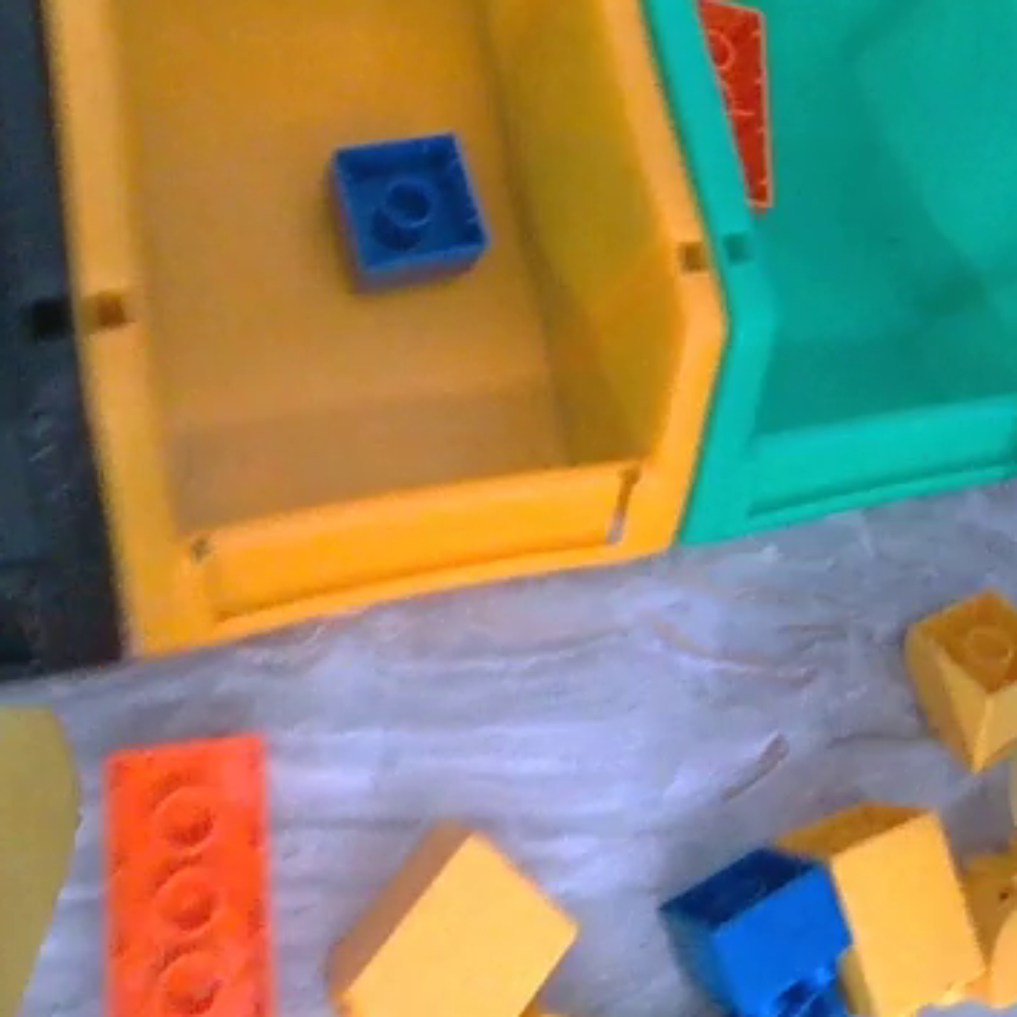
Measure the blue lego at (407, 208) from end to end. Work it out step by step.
Real size: about 3.5 cm
Edge pixels: (395, 143), (422, 279)
Apparent size = sqrt((422 - 395)^2 + (279 - 143)^2) = 139 px
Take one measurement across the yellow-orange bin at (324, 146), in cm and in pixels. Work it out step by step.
Real size: about 12.0 cm
Edge pixels: (63, 191), (657, 90)
Apparent size = sqrt((657 - 63)^2 + (191 - 90)^2) = 603 px
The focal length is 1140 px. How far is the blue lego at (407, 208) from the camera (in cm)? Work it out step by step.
Distance = focal length * real size / apparent size = 1140 * 3.5 / 139 = 28.7 cm
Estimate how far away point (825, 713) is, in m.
0.305
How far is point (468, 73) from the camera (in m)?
0.316
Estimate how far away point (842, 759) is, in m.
0.303
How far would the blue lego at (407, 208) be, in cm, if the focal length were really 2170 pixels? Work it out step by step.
Distance = focal length * real size / apparent size = 2170 * 3.5 / 139 = 54.6 cm
